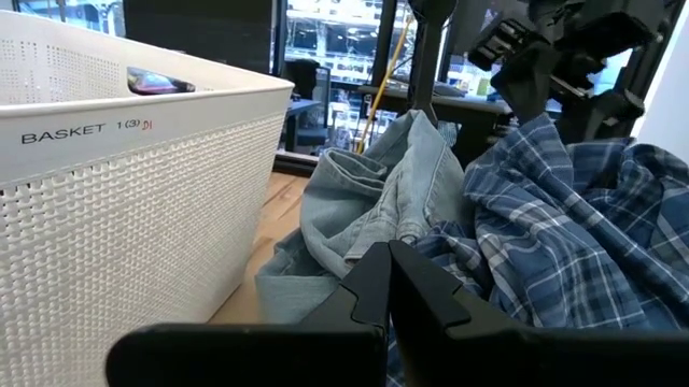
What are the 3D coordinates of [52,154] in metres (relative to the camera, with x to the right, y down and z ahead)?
(-0.100, -0.015, 0.116)

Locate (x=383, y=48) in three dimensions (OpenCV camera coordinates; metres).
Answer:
(0.120, -0.493, 1.152)

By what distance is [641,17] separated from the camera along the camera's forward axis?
11.71 inches

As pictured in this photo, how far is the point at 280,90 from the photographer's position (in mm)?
289

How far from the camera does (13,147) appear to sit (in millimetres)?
104

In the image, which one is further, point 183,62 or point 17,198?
point 183,62

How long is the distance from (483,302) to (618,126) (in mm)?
388

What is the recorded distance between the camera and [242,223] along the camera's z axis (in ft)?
1.041

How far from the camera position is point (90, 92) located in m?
0.372

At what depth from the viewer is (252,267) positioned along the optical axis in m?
0.411

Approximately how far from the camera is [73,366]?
6.44 inches

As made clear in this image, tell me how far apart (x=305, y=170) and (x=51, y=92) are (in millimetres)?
455

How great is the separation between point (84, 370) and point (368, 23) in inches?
127.93

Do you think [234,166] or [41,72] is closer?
[234,166]

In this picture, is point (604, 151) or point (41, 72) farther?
point (41, 72)

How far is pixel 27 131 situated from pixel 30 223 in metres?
0.034

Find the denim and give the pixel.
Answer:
(366,204)

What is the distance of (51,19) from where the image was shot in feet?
1.158
